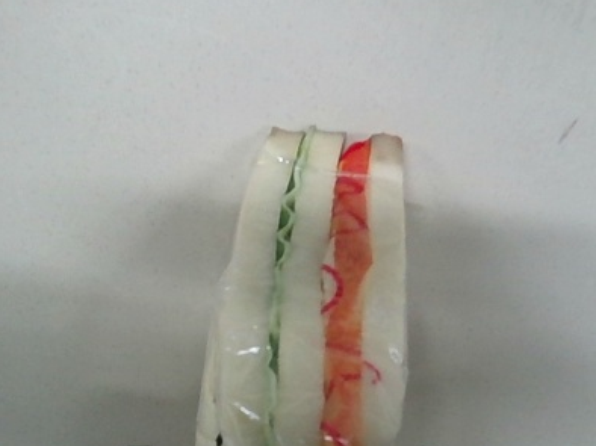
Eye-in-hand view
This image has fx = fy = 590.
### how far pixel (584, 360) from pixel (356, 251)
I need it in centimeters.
About 12.9 cm apart.

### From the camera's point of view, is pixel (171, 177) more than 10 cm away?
Yes.

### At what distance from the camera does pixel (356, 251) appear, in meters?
Its depth is about 0.154 m.

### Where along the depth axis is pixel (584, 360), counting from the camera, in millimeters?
Its depth is about 222 mm.

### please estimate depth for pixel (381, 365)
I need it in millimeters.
Close to 142 mm.

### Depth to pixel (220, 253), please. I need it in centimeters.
Pixel (220, 253) sits about 21.1 cm away.

